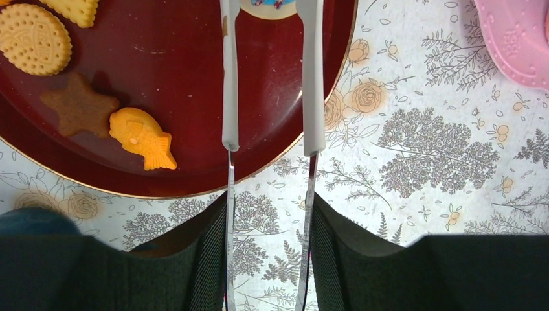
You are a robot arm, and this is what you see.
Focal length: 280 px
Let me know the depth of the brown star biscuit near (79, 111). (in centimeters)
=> The camera is 21.0 centimeters from the brown star biscuit near (79, 111).
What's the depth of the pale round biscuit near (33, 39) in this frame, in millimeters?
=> Close to 198 millimeters.
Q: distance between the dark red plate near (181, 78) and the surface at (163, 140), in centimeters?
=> Estimated: 5.3 centimeters.
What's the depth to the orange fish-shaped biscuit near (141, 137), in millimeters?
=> The camera is 221 millimeters from the orange fish-shaped biscuit near (141, 137).
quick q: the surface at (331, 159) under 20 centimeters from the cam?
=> No
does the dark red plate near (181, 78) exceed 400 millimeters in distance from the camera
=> No
